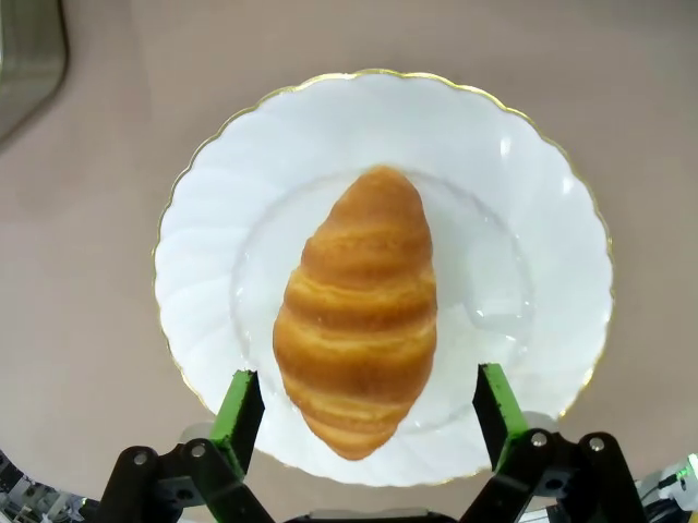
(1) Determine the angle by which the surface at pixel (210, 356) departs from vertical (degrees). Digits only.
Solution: 83
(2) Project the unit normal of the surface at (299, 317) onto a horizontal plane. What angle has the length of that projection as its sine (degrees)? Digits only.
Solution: 44
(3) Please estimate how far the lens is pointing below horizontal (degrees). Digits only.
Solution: 67
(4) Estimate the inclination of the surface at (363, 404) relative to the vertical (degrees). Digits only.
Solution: 76
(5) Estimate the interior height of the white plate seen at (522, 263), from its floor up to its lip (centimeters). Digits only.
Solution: 0.9
